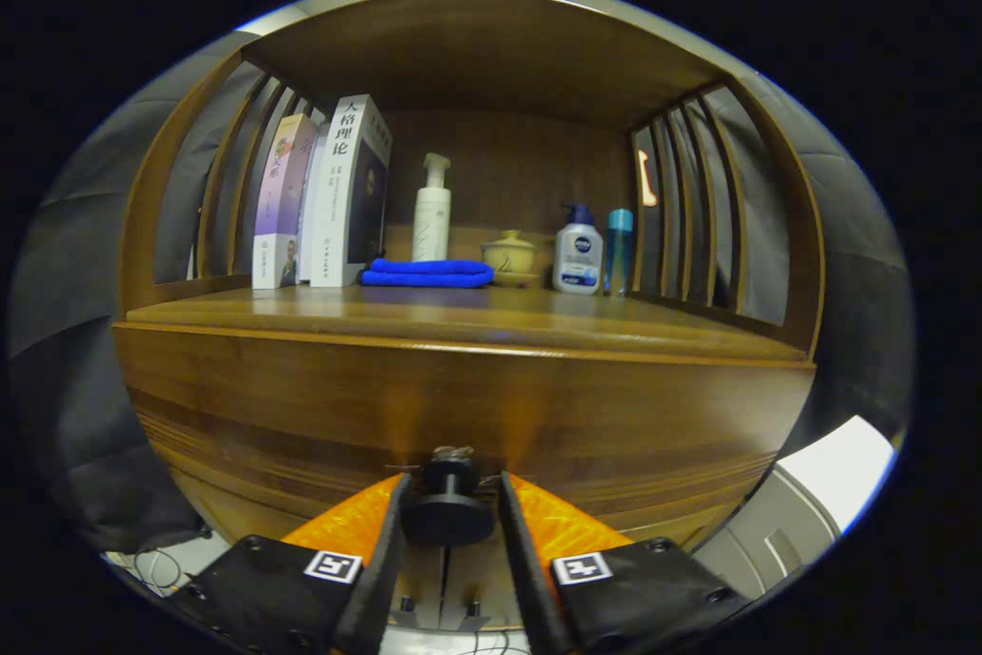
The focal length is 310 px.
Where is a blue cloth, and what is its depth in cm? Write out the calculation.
Position in the image: (441, 273)
Endpoints: (362, 272), (493, 274)
Size in pixels = √((493 - 362)² + (274 - 272)²) = 131 px
Actual size ≈ 13.2 cm
Depth = focal length × actual size / size in pixels = 310 × 13.2 / 131 = 31.2 cm
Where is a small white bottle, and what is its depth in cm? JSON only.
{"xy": [577, 241], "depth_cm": 35.2}
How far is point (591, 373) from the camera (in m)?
0.125
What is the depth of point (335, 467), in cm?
14.2
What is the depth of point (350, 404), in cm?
13.3
